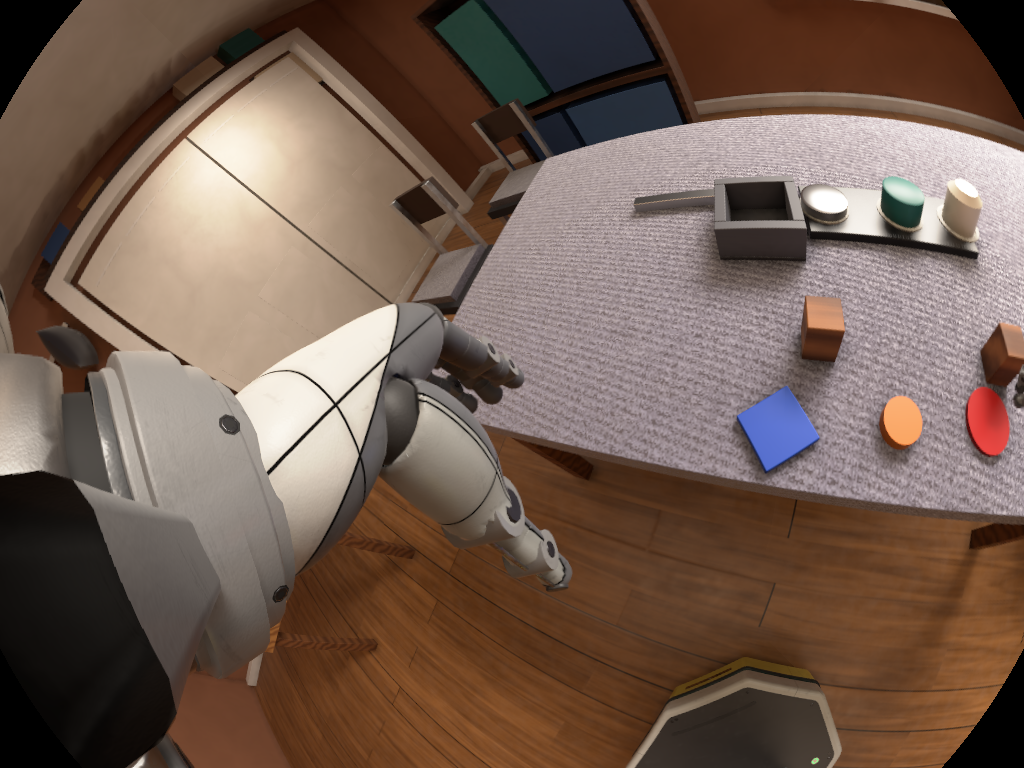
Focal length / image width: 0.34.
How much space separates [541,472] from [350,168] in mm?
2768

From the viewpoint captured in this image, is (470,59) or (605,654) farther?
(470,59)

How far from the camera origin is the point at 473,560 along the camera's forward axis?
1331 mm

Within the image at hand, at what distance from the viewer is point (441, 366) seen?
20.2cm

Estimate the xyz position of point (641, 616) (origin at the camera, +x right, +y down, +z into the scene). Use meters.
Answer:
(0.412, 0.739, 0.879)

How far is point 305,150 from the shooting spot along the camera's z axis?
196.6 centimetres

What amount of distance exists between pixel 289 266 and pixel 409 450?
2.729 meters

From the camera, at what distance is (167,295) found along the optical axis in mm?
1427

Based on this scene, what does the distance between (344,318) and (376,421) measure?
2806mm

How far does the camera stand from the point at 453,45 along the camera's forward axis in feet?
4.001

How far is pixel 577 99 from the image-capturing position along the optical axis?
1482 mm

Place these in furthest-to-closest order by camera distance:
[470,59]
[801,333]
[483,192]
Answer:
[483,192] → [470,59] → [801,333]

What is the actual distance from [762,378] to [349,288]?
2788 mm

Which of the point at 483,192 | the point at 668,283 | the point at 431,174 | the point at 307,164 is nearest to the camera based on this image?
the point at 668,283

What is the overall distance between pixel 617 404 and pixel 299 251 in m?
2.612

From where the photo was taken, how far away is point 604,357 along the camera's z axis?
0.528m

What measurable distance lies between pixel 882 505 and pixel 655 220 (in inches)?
24.44

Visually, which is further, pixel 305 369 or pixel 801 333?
pixel 801 333

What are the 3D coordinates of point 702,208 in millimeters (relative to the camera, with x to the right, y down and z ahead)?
(371, -342, 546)

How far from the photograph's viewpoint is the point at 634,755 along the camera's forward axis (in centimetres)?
47.3

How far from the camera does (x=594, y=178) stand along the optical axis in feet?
2.633

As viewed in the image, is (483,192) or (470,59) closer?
(470,59)

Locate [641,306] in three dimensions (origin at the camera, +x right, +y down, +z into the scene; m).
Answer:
(0.211, -0.126, 0.531)
